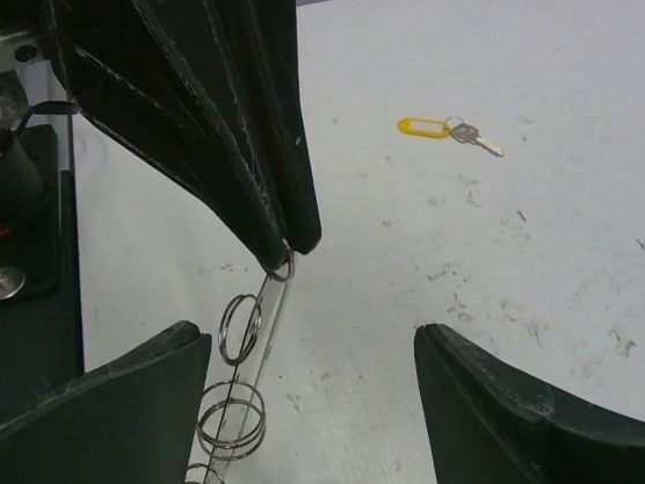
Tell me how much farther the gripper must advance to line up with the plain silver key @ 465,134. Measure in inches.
approx. 12.5 in
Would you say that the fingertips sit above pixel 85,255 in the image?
no
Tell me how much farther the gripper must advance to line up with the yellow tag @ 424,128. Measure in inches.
approx. 12.8 in
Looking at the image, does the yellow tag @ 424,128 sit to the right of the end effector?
yes
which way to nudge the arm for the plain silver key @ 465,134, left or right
right
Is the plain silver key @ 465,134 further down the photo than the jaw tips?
no
